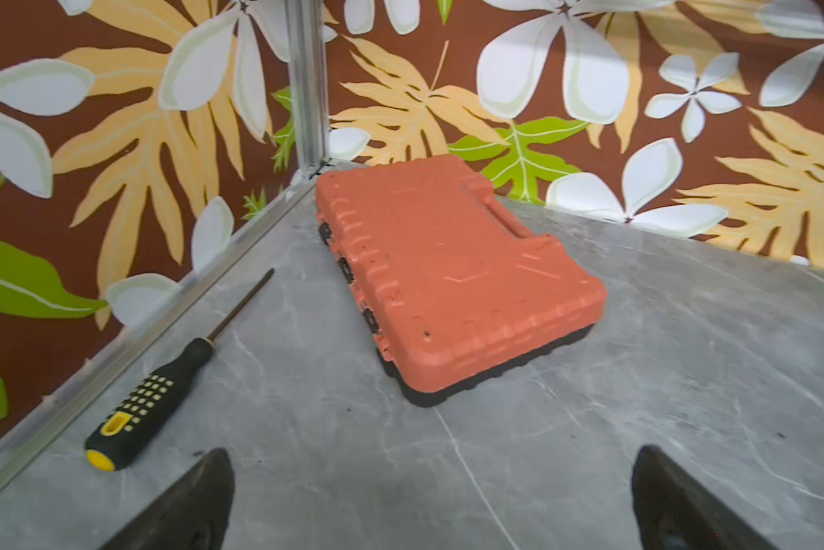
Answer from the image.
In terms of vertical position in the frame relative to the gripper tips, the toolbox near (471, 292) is further up.
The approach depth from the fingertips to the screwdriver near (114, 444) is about 100 millimeters.
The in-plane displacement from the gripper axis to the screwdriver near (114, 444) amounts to 188 millimeters to the left and 118 millimeters down.
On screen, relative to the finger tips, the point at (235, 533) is lower.
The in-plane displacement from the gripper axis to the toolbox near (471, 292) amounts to 32 millimeters to the right and 87 millimeters down.
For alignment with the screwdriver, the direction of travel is left.
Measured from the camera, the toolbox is 319 millimeters away.
